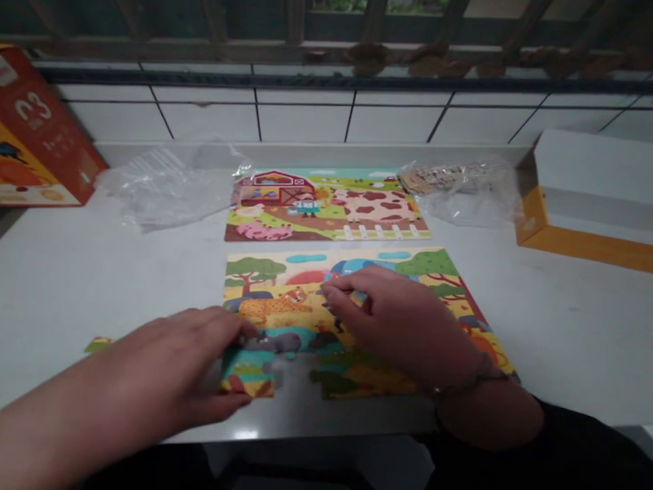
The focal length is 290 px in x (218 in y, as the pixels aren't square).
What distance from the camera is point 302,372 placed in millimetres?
282

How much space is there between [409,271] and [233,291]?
0.23 meters

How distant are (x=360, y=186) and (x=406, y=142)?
0.13 meters

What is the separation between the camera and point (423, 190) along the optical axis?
1.668ft

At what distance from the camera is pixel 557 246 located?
0.42 m

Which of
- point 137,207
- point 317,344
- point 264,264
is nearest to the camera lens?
point 317,344

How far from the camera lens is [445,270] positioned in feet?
1.31

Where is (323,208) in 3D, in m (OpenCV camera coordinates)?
(-0.006, -0.078, 0.468)

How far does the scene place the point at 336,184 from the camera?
0.52 metres

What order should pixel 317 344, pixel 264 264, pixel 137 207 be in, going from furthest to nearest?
pixel 137 207
pixel 264 264
pixel 317 344

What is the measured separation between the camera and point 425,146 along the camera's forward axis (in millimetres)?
538

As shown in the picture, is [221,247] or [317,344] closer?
[317,344]

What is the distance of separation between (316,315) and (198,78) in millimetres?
451

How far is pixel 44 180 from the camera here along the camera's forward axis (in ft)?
1.20

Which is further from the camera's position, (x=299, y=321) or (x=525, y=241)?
(x=525, y=241)

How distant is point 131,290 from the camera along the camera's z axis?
1.084 ft

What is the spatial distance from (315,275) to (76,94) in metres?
0.49

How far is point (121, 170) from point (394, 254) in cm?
40.8

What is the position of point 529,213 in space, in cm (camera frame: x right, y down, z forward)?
(29.3, -6.0, 44.5)

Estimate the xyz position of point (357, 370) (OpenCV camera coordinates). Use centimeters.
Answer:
(3.1, 17.0, 28.6)

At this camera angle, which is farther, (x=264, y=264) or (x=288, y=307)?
(x=264, y=264)

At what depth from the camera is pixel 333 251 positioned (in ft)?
1.32

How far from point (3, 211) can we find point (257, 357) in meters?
0.50
